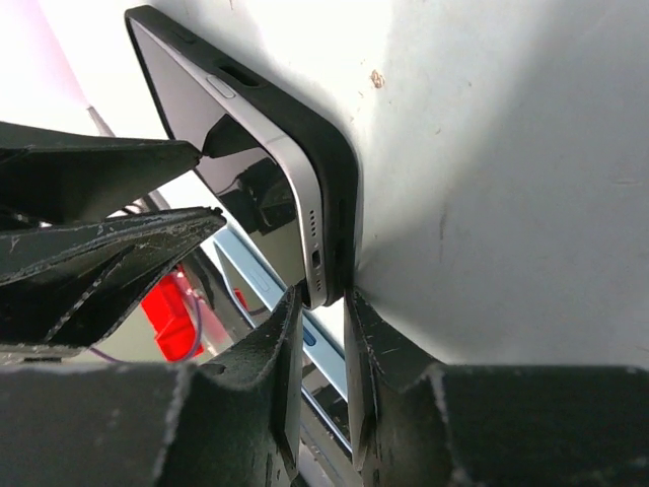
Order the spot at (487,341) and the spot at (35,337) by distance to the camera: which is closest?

Closer: the spot at (487,341)

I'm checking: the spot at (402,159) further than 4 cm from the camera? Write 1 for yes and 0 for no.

1

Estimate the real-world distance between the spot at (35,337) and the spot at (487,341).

Approximately 15.5 cm.

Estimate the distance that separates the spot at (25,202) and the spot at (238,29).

Approximately 11.2 cm.

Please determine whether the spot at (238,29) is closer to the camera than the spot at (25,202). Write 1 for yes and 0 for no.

1

